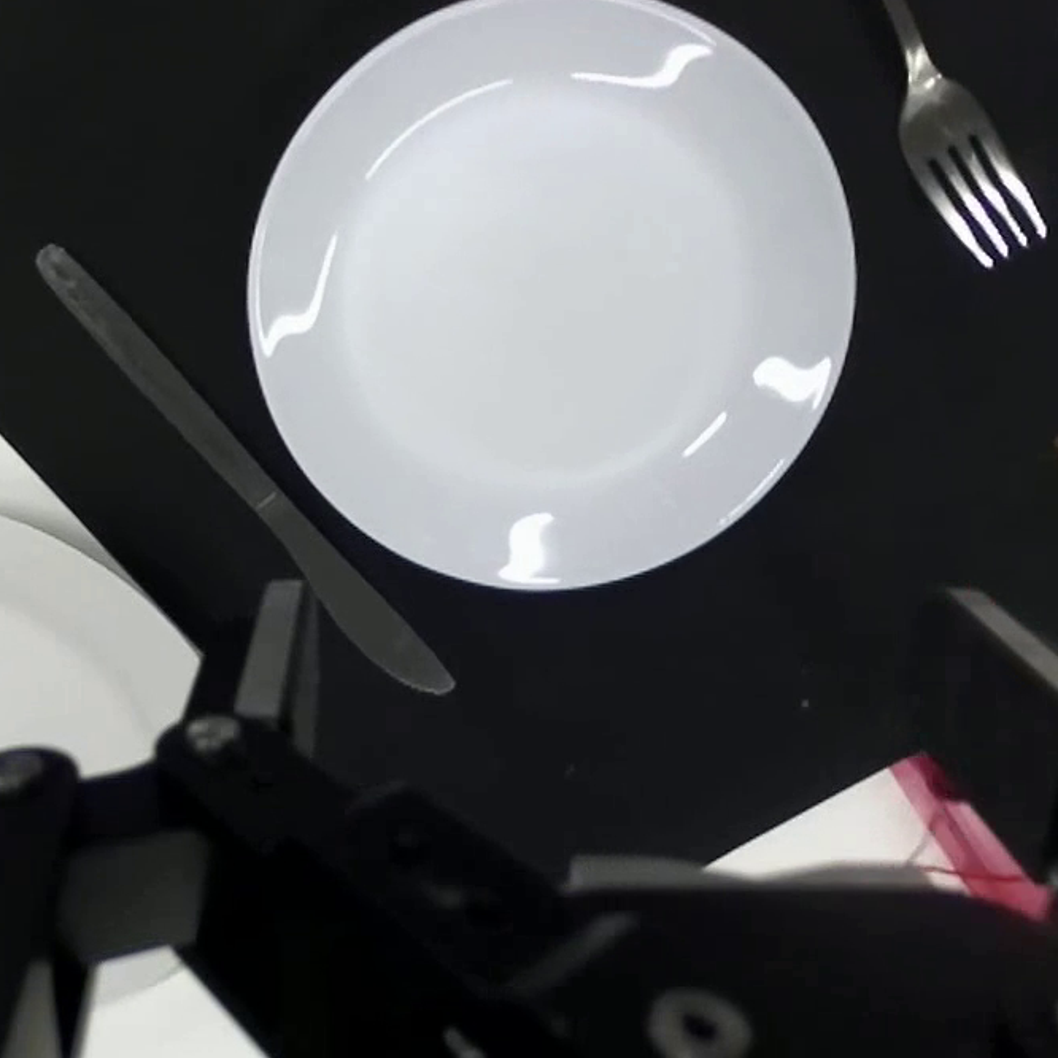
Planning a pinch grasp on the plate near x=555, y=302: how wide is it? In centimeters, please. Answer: 19.3 centimeters.
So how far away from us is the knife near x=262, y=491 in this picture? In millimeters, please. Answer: 393 millimeters.
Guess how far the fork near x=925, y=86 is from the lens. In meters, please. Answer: 0.332 meters.
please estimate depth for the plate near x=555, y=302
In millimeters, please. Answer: 361 millimeters.
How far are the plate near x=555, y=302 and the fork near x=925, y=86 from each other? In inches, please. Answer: 5.0 inches.
